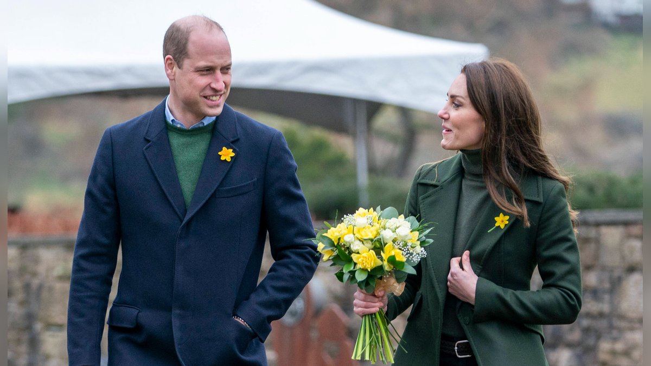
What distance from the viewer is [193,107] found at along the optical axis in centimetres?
716

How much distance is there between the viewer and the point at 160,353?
697 centimetres

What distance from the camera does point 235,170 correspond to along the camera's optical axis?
7.19m

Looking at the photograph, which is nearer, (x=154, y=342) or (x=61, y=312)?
(x=154, y=342)

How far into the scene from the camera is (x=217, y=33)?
7051 mm

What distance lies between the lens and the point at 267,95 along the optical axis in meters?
21.8

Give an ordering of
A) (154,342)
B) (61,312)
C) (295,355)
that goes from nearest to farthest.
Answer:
(154,342) → (295,355) → (61,312)

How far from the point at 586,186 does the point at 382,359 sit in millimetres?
11265

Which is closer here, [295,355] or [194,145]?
[194,145]

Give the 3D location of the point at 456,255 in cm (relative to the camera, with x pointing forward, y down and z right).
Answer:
(712, 28, 50)

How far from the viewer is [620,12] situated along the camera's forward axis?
168 ft

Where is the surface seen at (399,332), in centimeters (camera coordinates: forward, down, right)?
(1666, 135, 67)

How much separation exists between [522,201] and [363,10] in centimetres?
4271

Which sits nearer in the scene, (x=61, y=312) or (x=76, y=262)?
(x=76, y=262)

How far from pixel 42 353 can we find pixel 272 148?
36.6ft

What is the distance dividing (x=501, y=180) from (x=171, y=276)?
4.29 ft

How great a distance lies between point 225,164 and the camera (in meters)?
7.16

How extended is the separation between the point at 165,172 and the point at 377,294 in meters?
0.95

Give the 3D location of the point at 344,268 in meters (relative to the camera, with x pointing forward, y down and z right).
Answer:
(7.01, 0.32, 0.07)

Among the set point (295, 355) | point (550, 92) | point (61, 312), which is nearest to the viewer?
point (295, 355)

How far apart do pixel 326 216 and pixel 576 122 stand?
1183 inches

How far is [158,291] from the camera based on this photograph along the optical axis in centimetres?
700

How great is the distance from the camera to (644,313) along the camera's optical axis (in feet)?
13.5
